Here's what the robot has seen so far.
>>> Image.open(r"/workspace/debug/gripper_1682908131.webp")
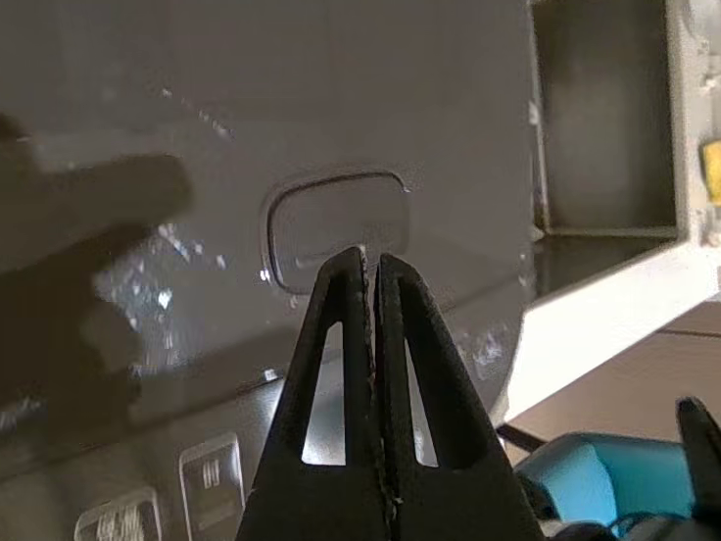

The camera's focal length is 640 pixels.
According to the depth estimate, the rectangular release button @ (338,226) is 21.2 cm from the camera.
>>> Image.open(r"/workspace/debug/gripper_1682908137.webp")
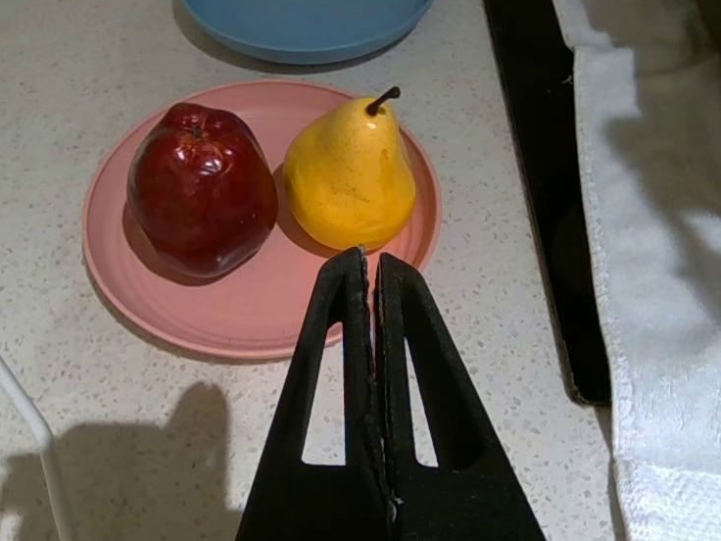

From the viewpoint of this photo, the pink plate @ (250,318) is 33.9 cm away.
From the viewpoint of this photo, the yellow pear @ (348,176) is 31.9 cm away.
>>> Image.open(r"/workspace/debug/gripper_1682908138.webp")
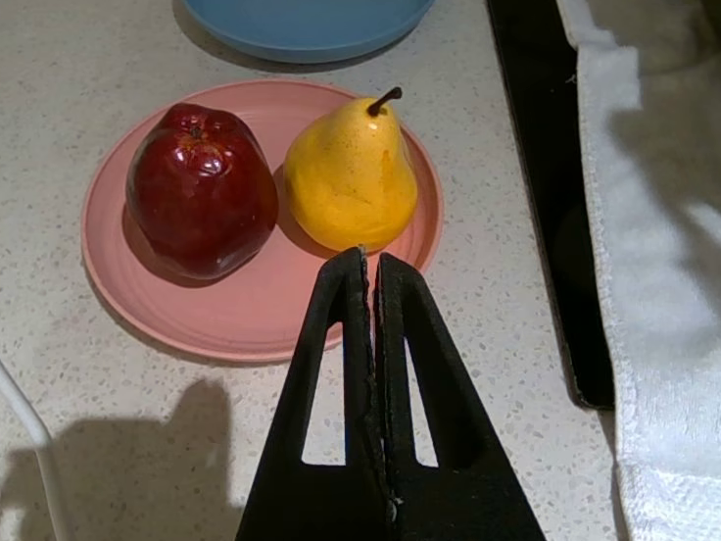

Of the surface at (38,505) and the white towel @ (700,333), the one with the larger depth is the white towel @ (700,333).
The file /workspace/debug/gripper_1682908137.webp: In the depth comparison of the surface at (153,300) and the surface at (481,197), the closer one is the surface at (153,300).
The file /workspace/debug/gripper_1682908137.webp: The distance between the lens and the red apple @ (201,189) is 29.5 cm.
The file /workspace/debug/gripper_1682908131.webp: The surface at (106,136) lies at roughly 16.0 cm from the camera.
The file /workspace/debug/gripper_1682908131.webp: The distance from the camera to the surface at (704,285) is 91.8 cm.
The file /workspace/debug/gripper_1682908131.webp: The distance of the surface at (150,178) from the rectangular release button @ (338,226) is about 6.6 cm.
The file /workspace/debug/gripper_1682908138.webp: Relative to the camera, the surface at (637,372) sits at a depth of 32.8 cm.
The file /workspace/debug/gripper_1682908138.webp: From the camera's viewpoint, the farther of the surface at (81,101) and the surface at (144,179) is the surface at (81,101).
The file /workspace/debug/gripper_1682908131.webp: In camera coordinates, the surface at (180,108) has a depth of 17.3 cm.
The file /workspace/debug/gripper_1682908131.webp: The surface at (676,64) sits 80.4 cm from the camera.
